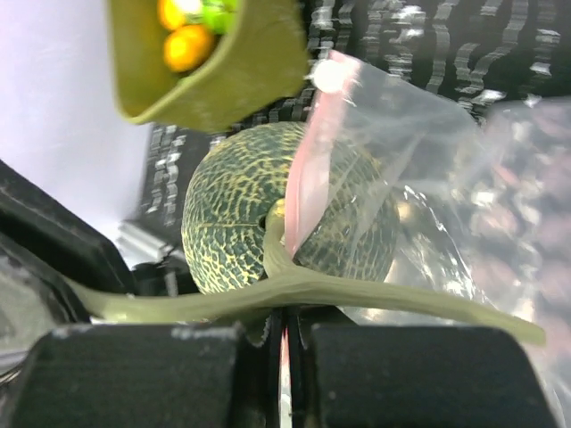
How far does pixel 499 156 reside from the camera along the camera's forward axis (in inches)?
13.40

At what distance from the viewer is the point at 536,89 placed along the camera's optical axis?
13.66 inches

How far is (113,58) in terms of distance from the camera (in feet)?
1.741

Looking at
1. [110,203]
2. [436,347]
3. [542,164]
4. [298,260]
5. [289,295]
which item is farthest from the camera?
[110,203]

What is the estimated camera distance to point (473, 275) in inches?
13.96

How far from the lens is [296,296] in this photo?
9.5cm

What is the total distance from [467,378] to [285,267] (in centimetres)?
8.2

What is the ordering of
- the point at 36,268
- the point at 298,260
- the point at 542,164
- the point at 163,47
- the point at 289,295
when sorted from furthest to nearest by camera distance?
the point at 163,47
the point at 542,164
the point at 298,260
the point at 289,295
the point at 36,268

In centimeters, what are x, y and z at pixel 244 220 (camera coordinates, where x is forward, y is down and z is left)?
(13.1, 0.1, 1.7)

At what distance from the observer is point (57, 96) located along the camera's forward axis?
653 mm

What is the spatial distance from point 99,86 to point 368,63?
0.555 meters

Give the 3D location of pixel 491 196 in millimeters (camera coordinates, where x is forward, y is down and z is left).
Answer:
(339, -21, -198)

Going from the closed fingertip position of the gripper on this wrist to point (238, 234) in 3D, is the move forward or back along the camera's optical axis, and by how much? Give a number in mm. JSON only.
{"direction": "back", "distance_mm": 19}

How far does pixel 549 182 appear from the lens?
1.035 feet

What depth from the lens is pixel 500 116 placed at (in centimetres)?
36.4

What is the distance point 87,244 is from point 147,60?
60.9 centimetres

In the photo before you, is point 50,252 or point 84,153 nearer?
point 50,252

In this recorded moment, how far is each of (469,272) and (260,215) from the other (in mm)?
304

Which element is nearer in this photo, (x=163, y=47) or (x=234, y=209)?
(x=234, y=209)

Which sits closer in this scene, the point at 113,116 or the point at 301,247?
the point at 301,247

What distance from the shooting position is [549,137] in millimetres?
336

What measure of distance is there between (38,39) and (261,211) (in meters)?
0.714

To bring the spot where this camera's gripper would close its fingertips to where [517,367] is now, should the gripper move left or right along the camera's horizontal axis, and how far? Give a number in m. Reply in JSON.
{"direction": "right", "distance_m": 0.023}

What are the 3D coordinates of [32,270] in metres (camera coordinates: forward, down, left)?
(0.064, 0.010, 0.048)

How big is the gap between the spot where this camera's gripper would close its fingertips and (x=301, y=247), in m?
0.028

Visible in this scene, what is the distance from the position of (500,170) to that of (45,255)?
37.1 centimetres

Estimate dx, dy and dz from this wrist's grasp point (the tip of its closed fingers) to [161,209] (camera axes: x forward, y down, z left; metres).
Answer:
(0.577, -0.036, 0.264)
